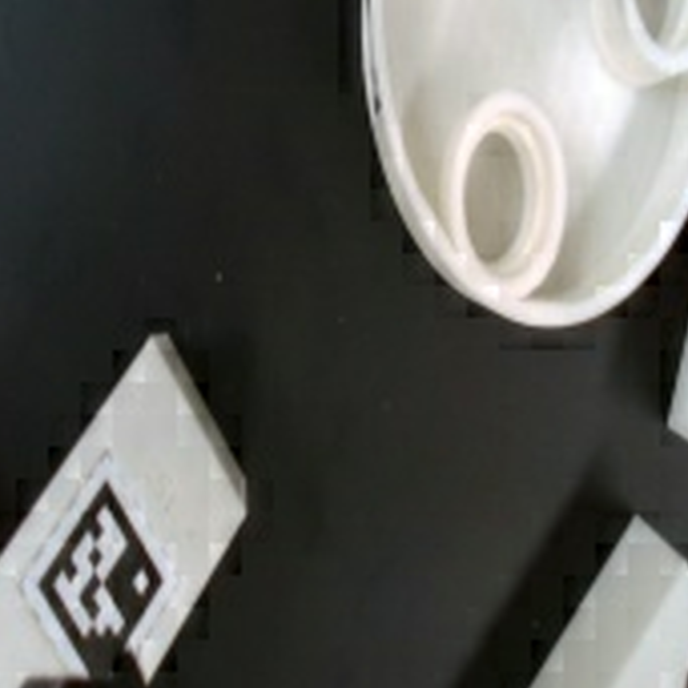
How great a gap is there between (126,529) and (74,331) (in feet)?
0.178

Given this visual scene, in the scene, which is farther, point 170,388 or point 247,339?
point 247,339

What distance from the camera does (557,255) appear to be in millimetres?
193

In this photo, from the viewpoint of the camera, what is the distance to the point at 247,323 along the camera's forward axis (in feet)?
0.649

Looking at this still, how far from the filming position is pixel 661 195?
181 mm

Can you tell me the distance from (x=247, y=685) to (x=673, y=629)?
0.430 feet

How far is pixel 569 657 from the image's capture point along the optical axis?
0.203m

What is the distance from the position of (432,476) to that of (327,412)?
0.119 feet

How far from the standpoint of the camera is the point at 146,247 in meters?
0.195

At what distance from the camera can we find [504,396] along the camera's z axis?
8.06 inches

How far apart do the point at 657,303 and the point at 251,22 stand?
5.49 inches

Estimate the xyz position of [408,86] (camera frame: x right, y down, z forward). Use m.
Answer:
(0.020, -0.044, 0.193)

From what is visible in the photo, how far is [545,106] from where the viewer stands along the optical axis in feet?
0.645

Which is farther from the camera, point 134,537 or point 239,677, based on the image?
point 239,677

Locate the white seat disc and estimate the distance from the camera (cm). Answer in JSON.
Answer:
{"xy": [464, 54], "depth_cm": 19.4}

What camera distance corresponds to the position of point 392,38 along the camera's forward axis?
19.1cm

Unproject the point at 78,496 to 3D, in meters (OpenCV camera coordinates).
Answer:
(-0.063, 0.020, 0.154)

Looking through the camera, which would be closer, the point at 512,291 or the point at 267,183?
the point at 512,291
